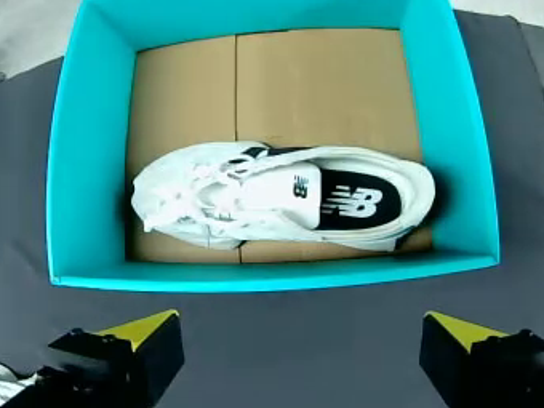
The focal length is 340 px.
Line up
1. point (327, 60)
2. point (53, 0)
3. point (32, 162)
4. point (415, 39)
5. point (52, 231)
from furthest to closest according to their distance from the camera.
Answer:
point (53, 0) > point (32, 162) > point (327, 60) > point (415, 39) > point (52, 231)

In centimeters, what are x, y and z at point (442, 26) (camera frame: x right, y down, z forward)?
(15.1, -16.2, 24.5)

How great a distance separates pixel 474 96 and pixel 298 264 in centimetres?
22.0

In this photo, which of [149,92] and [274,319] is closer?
[274,319]

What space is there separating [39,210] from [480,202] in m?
0.539

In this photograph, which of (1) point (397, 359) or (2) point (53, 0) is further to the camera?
(2) point (53, 0)

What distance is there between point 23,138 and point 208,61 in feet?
1.104

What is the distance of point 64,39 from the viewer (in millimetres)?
1380

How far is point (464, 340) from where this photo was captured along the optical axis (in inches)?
2.99

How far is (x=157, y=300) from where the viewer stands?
14.78 inches

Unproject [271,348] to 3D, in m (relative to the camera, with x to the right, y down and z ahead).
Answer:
(-0.003, 0.162, 0.355)

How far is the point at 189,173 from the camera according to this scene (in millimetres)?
292

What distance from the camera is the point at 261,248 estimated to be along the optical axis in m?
0.361

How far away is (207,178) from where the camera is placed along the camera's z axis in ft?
0.934

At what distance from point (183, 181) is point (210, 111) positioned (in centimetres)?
12.7

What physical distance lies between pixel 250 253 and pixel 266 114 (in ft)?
0.516

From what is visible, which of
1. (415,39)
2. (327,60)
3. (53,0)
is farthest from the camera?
(53,0)

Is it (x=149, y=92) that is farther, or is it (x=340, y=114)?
(x=149, y=92)

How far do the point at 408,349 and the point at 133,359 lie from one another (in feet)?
1.130

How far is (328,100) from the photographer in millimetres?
368

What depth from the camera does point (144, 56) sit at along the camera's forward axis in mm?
403

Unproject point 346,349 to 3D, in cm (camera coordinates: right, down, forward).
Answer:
(8.0, 16.3, 34.5)

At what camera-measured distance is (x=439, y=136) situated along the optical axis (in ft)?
0.984
